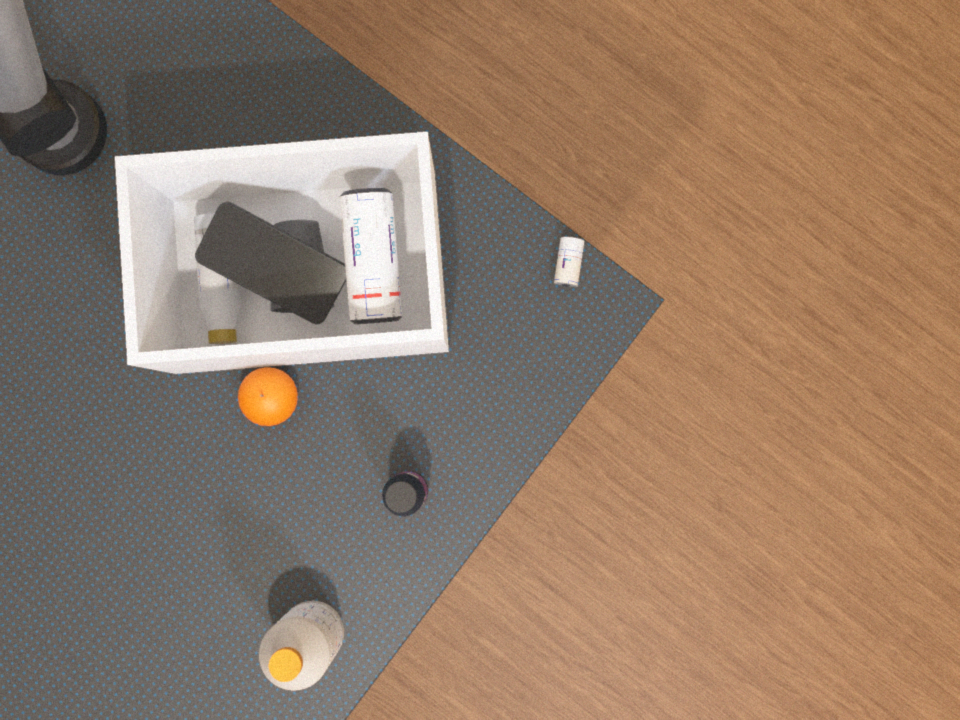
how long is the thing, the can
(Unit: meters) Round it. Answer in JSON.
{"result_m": 0.13}
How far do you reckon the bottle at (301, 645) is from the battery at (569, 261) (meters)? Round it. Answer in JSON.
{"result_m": 0.48}
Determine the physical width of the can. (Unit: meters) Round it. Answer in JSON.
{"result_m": 0.05}
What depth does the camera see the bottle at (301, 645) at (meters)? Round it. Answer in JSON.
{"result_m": 1.08}
